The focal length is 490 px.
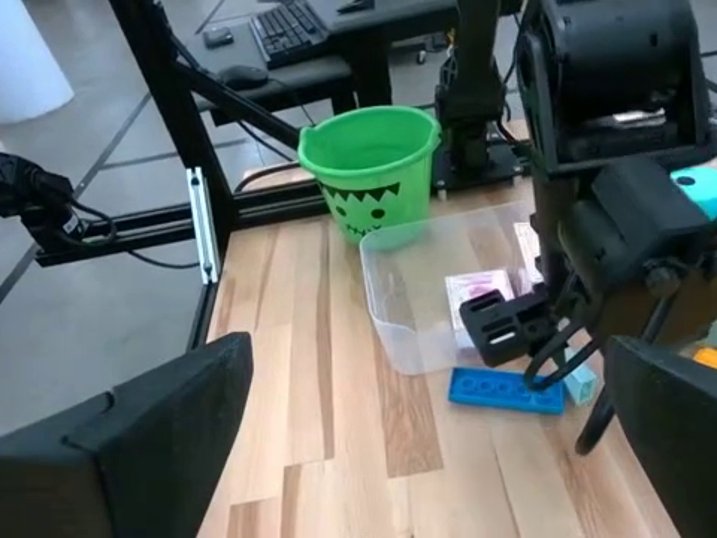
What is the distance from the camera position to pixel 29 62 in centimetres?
369.2

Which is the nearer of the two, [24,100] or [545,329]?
[545,329]

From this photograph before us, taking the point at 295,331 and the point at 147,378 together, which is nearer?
the point at 147,378

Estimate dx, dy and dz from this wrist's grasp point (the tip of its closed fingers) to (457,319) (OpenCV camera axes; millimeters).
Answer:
(83, 31, 370)

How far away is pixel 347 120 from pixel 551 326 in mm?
404

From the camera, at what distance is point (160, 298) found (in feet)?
6.718

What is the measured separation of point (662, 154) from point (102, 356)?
1.993 metres

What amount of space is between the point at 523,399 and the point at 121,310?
196.6cm

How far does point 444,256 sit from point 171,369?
1.707ft

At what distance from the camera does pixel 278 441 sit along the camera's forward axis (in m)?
0.439

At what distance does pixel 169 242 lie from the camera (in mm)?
723

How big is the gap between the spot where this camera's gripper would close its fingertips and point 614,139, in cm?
18.7

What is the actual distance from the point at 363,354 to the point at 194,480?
417 millimetres

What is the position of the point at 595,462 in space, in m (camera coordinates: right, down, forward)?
(0.186, 0.152, 0.369)

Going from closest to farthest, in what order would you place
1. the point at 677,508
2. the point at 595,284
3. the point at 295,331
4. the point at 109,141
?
the point at 677,508 < the point at 595,284 < the point at 295,331 < the point at 109,141

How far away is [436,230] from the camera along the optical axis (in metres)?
0.552

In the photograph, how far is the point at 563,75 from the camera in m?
0.223

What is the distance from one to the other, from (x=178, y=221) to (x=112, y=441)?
720mm

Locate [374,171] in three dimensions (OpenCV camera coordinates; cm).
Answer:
(1.7, -10.4, 51.5)

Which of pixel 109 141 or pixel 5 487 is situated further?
pixel 109 141

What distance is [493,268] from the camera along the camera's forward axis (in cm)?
55.3

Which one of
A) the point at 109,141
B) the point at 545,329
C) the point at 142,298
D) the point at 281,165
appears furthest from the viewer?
the point at 109,141

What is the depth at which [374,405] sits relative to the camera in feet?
1.471

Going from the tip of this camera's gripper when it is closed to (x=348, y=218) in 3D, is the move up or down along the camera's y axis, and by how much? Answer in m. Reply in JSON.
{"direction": "up", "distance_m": 0.078}

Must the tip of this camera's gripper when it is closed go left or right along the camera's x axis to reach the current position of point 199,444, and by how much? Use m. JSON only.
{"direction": "left", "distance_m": 0.044}

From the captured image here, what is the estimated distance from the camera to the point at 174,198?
257.7 cm

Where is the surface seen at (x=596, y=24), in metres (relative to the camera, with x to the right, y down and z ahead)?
(0.111, -0.114, 0.218)
